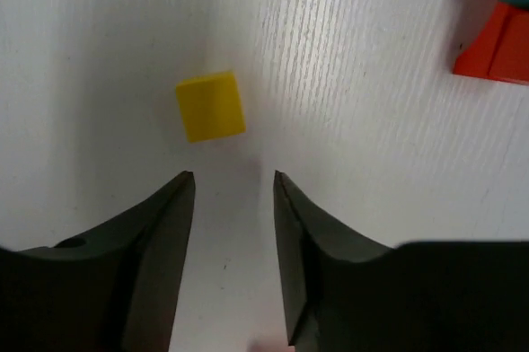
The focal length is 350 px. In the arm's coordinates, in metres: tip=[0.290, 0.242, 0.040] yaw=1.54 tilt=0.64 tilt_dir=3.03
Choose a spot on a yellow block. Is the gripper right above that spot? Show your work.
Yellow block: at (210, 106)
Where the gripper would land: (232, 161)
Offset right in the image: about -0.009 m
Offset up in the image: about 0.031 m
Image right, in the arm's axes = (cos(yaw), sin(yaw)) = (cos(1.54), sin(1.54)) = (0.031, 1.000)
Image up, in the arm's axes = (-sin(yaw), cos(yaw)) = (-1.000, 0.031)
Move = offset right * image right + offset up * image up = -0.009 * (0.031, 1.000) + 0.031 * (-1.000, 0.031) = (-0.031, -0.008) m
New position = tip + move = (0.290, 0.242) + (-0.031, -0.008) = (0.259, 0.234) m
Length of the move = sqrt((-0.031)^2 + (-0.008)^2) = 0.032 m
Lined up (within 0.02 m)? 0.032 >= 0.02, so no
